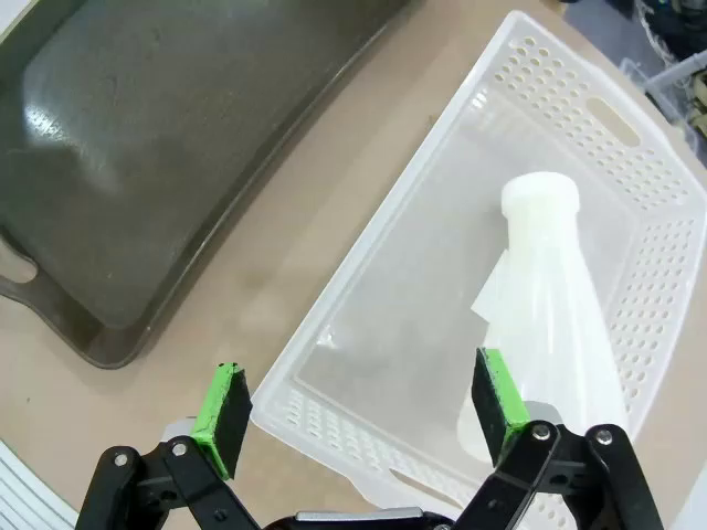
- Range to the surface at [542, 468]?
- 7.5 centimeters
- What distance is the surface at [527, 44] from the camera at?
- 21.7 centimeters
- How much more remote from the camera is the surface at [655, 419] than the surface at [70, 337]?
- 8.1 centimeters
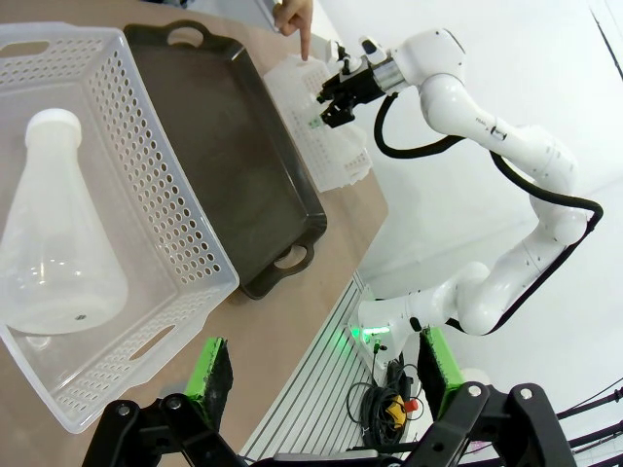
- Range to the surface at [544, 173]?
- 55.0 centimeters
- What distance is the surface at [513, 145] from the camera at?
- 53.2 centimeters
